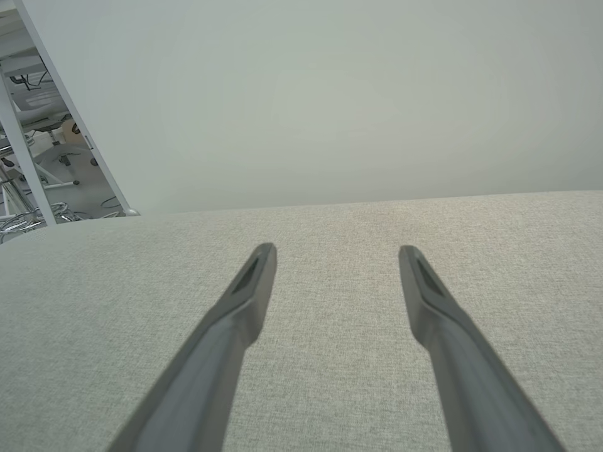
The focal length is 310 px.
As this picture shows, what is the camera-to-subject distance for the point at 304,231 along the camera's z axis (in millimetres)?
382

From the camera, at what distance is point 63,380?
25.6 centimetres

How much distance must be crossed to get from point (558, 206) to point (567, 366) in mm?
243

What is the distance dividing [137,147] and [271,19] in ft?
1.516

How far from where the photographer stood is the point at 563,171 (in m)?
0.509

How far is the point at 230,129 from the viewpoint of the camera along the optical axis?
0.673m

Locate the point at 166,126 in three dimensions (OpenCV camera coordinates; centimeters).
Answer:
(-30.7, -22.6, 72.1)

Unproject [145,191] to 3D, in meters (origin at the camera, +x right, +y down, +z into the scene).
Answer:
(-0.420, -0.092, 0.862)

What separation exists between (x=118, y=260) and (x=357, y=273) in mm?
306

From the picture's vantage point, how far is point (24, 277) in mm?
423

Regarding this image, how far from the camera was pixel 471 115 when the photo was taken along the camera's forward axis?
1.674 feet

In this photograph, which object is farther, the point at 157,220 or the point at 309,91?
the point at 309,91

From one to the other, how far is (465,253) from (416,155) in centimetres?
33.8

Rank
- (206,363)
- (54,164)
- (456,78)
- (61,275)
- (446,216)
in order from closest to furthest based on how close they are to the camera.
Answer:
(206,363) < (446,216) < (61,275) < (456,78) < (54,164)

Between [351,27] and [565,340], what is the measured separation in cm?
51.6

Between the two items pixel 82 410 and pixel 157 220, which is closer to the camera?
pixel 82 410

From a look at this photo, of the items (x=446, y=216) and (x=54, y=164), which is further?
(x=54, y=164)

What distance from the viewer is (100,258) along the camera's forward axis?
41.9cm

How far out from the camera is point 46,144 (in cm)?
270.9

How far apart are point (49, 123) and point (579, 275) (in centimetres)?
307.7

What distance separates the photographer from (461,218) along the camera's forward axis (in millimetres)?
349

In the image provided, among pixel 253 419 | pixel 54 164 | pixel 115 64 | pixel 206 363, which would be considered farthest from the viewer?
pixel 54 164

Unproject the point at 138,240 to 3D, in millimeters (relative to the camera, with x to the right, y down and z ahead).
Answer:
(-227, 21, 447)
